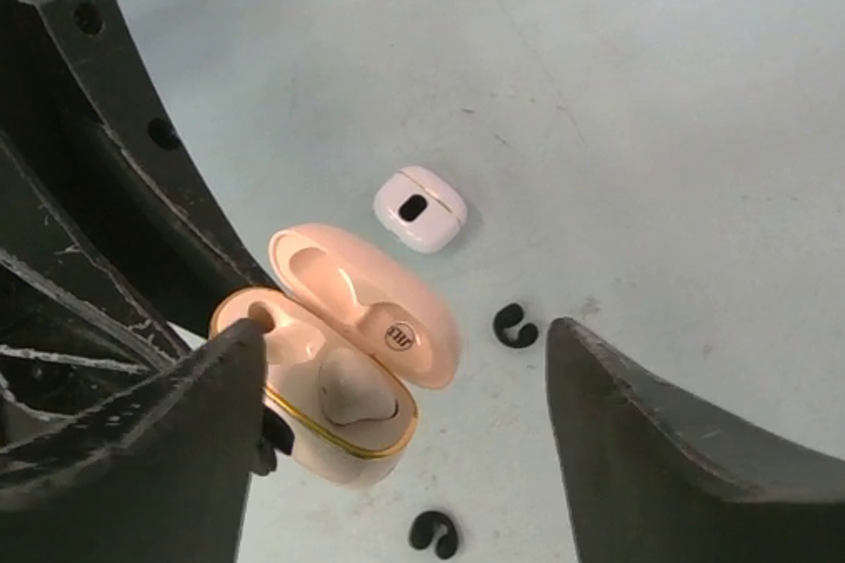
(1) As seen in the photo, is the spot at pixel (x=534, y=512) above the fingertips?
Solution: No
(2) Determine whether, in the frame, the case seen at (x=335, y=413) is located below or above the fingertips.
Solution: Below
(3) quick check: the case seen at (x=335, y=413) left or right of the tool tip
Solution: left
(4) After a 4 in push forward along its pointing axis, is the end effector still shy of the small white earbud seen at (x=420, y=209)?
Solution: Yes
